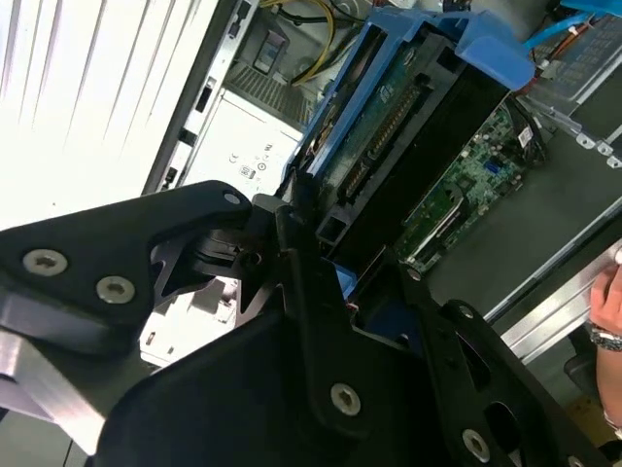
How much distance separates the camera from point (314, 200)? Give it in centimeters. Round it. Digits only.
14
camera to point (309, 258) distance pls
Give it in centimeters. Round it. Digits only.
10
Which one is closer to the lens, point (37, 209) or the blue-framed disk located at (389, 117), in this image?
blue-framed disk located at (389, 117)
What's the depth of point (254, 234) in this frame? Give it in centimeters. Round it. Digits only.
11
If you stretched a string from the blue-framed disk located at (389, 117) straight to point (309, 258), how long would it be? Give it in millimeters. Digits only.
52
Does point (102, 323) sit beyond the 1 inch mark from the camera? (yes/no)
yes
